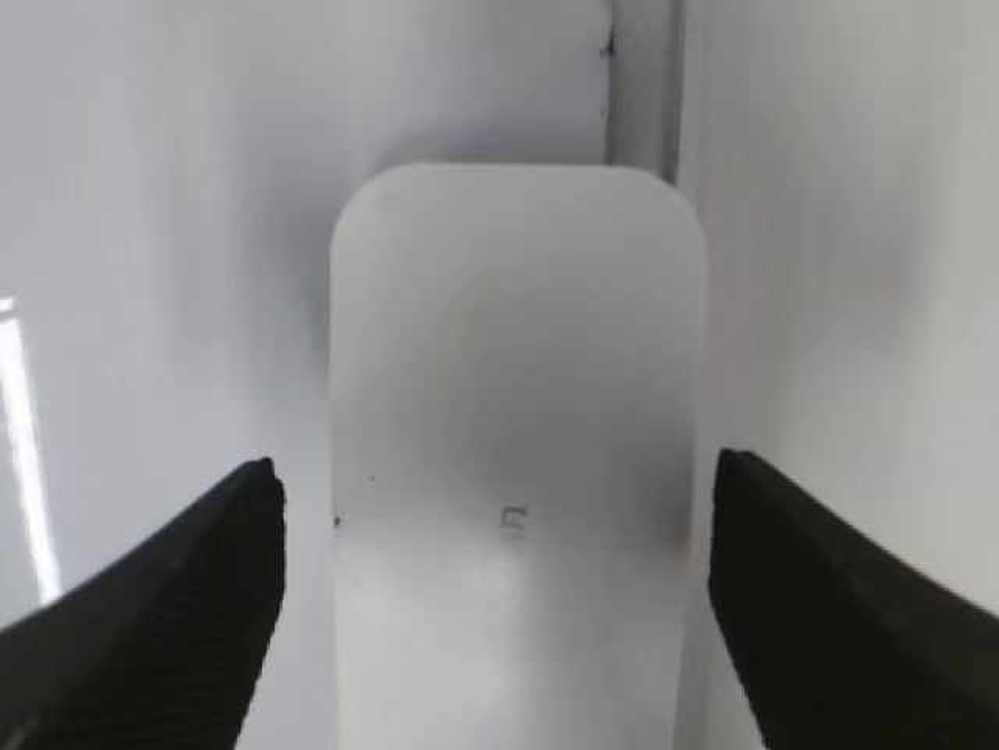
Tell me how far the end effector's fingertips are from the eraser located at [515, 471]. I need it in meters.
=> 0.010
